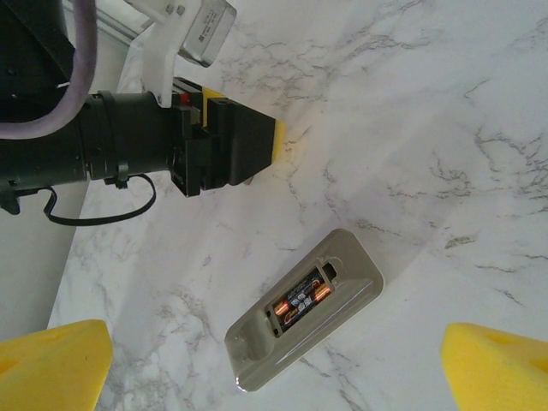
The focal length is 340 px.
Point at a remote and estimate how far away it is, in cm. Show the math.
Position in the image: (253, 351)
Endpoints: (275, 284), (320, 342)
Apparent size = √((320 − 275)² + (342 − 284)²) = 73 px
Actual size ≈ 4.8 cm
Distance from the camera = focal length × actual size ÷ apparent size = 340 × 4.8 ÷ 73 = 22.4 cm
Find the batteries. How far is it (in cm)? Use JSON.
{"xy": [300, 301], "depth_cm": 21.4}
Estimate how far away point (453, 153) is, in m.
0.19
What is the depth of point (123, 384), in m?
0.38
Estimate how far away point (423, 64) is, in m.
0.22
